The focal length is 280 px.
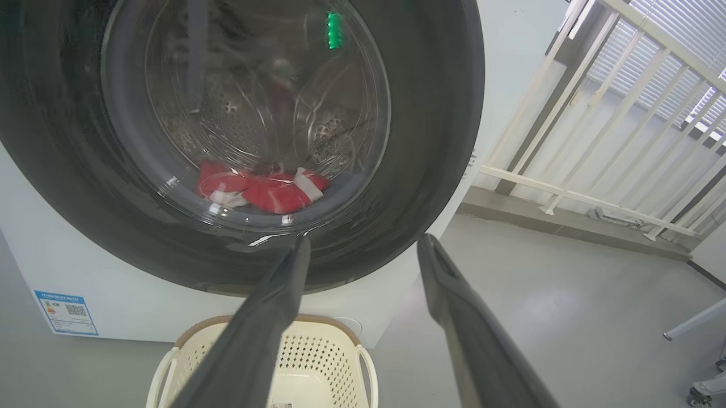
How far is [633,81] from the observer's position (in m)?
1.202

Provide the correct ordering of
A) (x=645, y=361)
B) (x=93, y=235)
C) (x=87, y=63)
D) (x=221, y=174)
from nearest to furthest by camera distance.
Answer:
(x=87, y=63) → (x=93, y=235) → (x=221, y=174) → (x=645, y=361)

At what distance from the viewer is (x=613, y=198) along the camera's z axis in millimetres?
1577

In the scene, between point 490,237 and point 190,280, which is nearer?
point 190,280

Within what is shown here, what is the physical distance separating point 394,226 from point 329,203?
0.318ft

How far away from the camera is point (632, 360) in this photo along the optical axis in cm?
80.7

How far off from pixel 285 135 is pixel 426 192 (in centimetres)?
20.8

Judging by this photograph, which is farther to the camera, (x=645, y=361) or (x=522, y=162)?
(x=522, y=162)

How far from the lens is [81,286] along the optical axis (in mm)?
373

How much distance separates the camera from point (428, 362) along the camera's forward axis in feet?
2.062

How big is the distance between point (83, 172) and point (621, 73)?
1.808m

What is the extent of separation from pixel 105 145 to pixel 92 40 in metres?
0.102

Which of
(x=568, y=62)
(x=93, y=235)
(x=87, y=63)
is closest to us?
(x=87, y=63)

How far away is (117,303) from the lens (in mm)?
402

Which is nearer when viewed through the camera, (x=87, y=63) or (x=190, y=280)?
(x=87, y=63)

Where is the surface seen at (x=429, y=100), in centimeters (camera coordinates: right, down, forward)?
(6.9, -10.0, 28.3)

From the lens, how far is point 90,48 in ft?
0.760

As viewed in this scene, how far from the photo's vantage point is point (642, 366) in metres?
0.800

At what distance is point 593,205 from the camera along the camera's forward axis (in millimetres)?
1581

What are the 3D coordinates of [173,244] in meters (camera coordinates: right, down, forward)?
(-0.231, 0.058, 0.335)

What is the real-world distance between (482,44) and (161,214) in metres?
0.394

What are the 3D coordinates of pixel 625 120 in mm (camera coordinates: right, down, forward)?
(1307, -382, 1309)

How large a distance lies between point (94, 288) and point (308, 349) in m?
0.346
